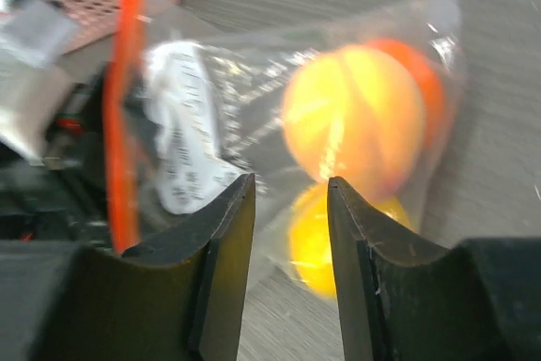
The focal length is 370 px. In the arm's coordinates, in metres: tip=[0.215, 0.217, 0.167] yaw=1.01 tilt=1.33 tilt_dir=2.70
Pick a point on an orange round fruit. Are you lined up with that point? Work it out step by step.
Orange round fruit: at (414, 60)
Going straight down, the gripper lands at: (379, 240)
Offset right in the image ≈ 0.049 m
Offset up in the image ≈ 0.102 m
Image right, in the arm's axes = (cos(yaw), sin(yaw)) = (cos(1.01), sin(1.01)) = (0.532, 0.847)
Image up, in the arm's axes = (-sin(yaw), cos(yaw)) = (-0.847, 0.532)
Move = offset right * image right + offset up * image up = 0.049 * (0.532, 0.847) + 0.102 * (-0.847, 0.532) = (-0.060, 0.096) m
New position = tip + move = (0.215, 0.217) + (-0.060, 0.096) = (0.155, 0.313) m
Length of the move = sqrt((-0.060)^2 + 0.096^2) = 0.113 m
Lined up (within 0.02 m)? 0.113 >= 0.02, so no
